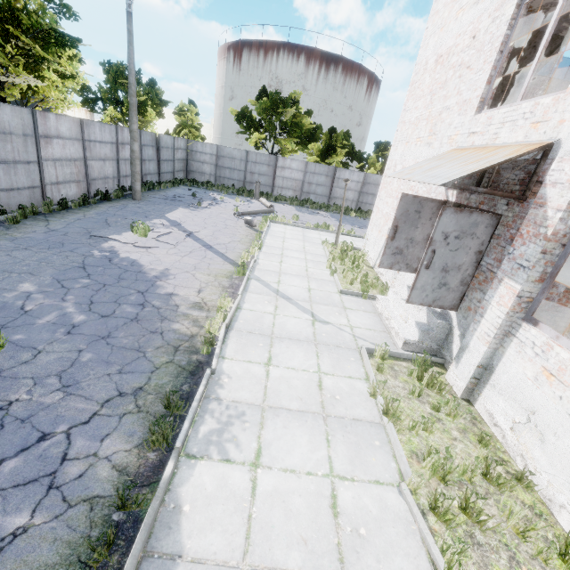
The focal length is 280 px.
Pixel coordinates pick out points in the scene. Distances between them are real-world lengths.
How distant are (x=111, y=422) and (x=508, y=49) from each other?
10640 mm

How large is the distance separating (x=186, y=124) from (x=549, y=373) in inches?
1243

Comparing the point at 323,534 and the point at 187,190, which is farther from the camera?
the point at 187,190

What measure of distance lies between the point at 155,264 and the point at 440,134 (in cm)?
951

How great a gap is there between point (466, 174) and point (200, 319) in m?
5.96

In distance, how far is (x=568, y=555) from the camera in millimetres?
3246

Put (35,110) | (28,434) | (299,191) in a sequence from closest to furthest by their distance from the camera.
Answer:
(28,434) → (35,110) → (299,191)

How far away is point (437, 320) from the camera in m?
6.59

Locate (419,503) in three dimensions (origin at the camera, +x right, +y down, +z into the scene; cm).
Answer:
(171, 279, 363)

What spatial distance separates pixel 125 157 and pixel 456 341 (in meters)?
19.9

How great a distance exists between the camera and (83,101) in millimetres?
21500

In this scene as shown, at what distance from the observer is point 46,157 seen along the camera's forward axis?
39.2ft

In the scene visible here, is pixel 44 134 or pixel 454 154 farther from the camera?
pixel 44 134

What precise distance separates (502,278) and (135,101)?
17681mm

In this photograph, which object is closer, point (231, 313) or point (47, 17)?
point (231, 313)

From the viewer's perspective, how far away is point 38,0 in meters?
11.2

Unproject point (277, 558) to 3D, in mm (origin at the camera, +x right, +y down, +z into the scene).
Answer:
(-77, 2780, 2893)

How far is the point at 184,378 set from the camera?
4875 millimetres

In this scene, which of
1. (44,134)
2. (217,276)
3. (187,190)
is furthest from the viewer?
(187,190)

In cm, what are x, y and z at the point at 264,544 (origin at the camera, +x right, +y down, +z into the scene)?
(-21, 272, 298)

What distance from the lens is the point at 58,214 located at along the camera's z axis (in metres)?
11.8

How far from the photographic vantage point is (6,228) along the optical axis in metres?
9.50

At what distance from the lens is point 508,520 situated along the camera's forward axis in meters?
3.57
